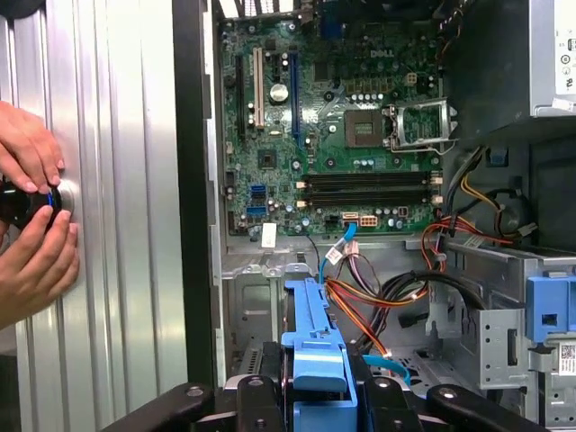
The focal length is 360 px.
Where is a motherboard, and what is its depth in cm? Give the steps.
Position in the image: (312, 166)
Endpoints: (330, 26), (332, 232)
Apparent span = √((332 − 330)² + (232 − 26)²) = 206 px
Physical span ≈ 23.0 cm
Depth = focal length × physical span ÷ apparent span = 360 × 23.0 ÷ 206 = 40.2 cm
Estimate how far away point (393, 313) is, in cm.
42.7
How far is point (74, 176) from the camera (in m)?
0.43
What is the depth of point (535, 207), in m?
0.40
